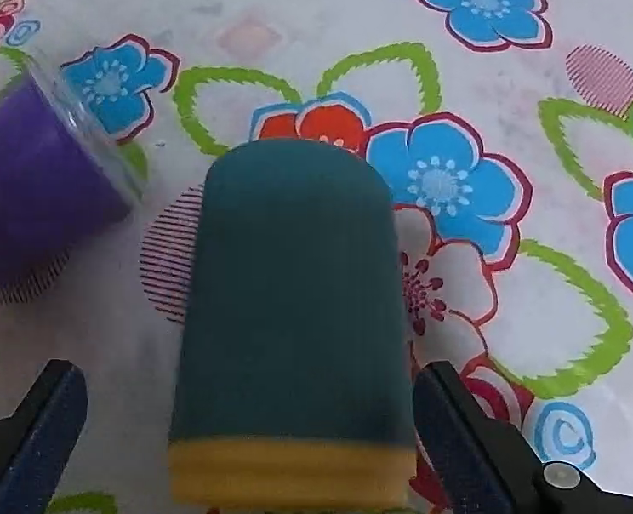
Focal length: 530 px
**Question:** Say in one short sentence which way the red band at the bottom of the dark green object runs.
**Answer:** The band at the bottom of the dark green object is yellow, not red, and it runs across from side to side.

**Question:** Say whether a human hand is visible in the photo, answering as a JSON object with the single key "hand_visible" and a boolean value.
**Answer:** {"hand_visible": false}

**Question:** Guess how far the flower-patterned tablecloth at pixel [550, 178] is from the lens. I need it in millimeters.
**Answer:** About 212 millimetres.

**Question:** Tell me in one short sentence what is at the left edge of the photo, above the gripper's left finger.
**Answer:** It is a purple object with a clear, see-through rim, like a cup or container.

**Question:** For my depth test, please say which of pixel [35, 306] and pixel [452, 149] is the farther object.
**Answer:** Pixel [452, 149] sits farther back.

